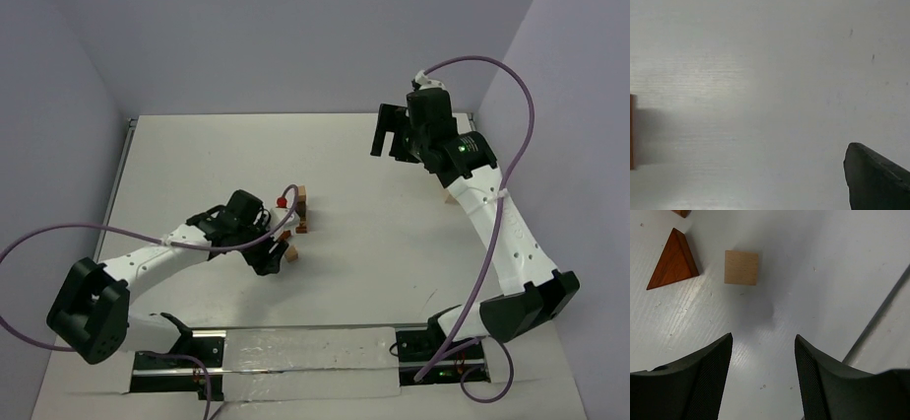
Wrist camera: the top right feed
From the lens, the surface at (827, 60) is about 17.3 in away.
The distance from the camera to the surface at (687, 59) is 18.1 in.
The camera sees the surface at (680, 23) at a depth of 18.2 in.
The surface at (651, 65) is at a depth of 18.3 in.
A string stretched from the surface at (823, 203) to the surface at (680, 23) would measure 10.3 in.
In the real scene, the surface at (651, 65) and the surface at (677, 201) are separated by 6.4 in, point to point.
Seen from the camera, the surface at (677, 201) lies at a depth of 18.0 in.
